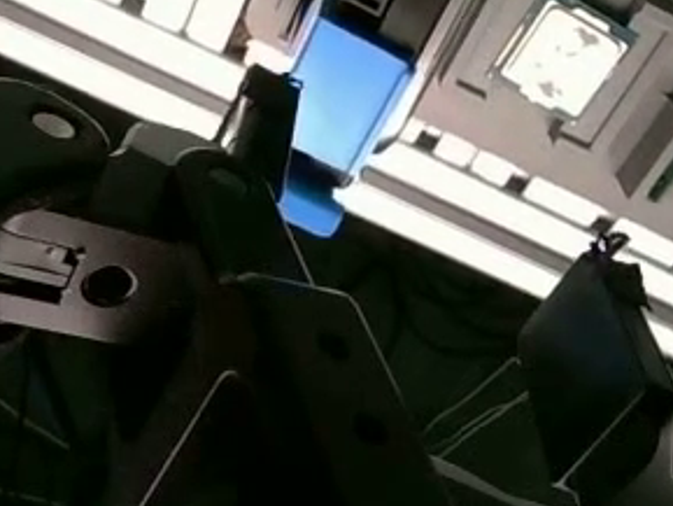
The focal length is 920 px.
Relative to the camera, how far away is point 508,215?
1.204 ft

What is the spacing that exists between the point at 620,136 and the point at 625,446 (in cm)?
23.1

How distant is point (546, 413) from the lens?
0.139 meters

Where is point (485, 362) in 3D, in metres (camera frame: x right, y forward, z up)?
(0.226, 1.395, -0.166)

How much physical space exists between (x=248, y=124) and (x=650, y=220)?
0.259 m

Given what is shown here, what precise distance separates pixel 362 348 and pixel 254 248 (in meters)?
0.020

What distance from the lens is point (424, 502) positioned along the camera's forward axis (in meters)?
0.076

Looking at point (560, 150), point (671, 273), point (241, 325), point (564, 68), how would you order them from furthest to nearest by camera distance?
1. point (671, 273)
2. point (560, 150)
3. point (564, 68)
4. point (241, 325)

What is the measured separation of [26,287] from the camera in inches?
3.88

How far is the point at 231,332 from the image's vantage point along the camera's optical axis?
0.298 feet

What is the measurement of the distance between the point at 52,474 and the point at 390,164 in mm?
1314

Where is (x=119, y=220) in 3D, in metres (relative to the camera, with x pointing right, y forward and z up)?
(-0.025, 0.105, 0.004)

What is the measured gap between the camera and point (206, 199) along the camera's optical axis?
0.351 ft

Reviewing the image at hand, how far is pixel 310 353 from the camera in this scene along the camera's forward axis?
0.281ft

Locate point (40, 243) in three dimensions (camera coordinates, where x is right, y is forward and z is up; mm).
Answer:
(-31, 98, 1)

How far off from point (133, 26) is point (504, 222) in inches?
6.30

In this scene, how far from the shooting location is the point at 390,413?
84 millimetres

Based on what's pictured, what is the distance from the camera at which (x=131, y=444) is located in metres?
0.098

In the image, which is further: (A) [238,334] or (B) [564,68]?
(B) [564,68]

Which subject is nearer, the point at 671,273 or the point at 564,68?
the point at 564,68

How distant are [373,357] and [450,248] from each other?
287 mm

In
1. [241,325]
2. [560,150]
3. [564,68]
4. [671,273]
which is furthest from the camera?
[671,273]
